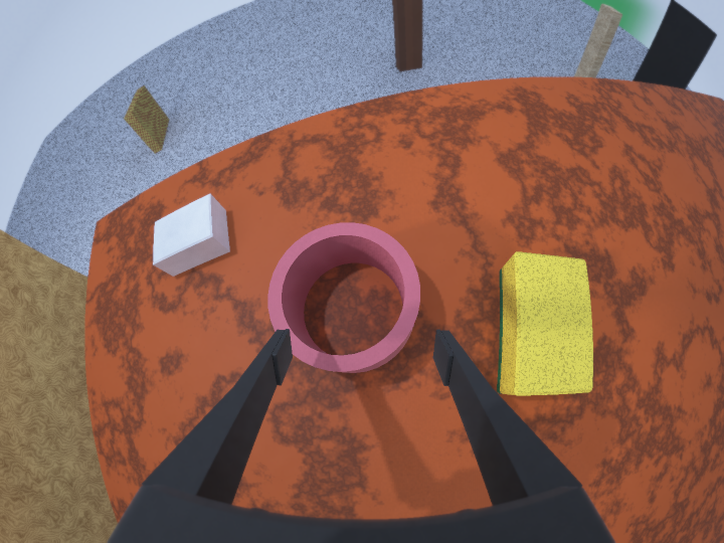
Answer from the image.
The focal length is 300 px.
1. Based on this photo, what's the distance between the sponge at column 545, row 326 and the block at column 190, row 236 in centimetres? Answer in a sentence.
The segment joining the sponge at column 545, row 326 and the block at column 190, row 236 has a length of 28.0 cm.
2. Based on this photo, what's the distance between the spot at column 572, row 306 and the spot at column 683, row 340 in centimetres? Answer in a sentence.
The segment joining the spot at column 572, row 306 and the spot at column 683, row 340 has a length of 19.1 cm.
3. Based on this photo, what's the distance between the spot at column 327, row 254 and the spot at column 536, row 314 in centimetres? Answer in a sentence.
The segment joining the spot at column 327, row 254 and the spot at column 536, row 314 has a length of 15.0 cm.
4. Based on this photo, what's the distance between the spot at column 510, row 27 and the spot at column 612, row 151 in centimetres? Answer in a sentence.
The segment joining the spot at column 510, row 27 and the spot at column 612, row 151 has a length of 257.9 cm.
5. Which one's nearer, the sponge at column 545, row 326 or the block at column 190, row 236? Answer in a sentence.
Looking at the sponge at column 545, row 326 and the block at column 190, row 236, what sits nearer the lens is the sponge.
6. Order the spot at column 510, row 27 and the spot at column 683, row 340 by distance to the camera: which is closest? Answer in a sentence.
Looking at the spot at column 510, row 27 and the spot at column 683, row 340, what sits nearer the lens is the spot at column 683, row 340.
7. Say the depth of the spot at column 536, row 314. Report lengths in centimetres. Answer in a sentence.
The spot at column 536, row 314 appears at a camera distance of 16.7 cm.
